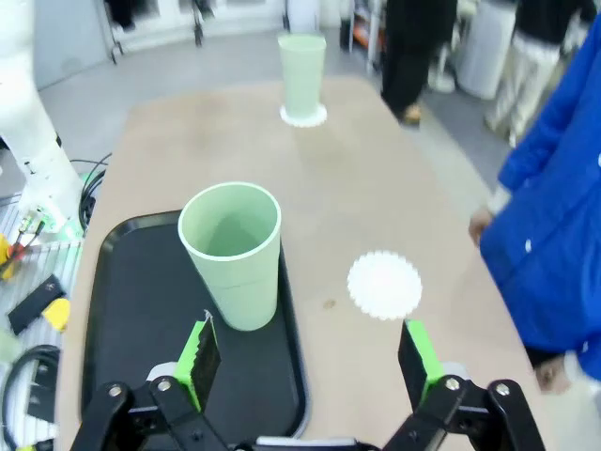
<question>Find the mint cup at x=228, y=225 in the camera frame (x right, y forward, z up) and report its coordinates in centimeters.</question>
<answer>(-7.7, 33.5, 0.9)</answer>
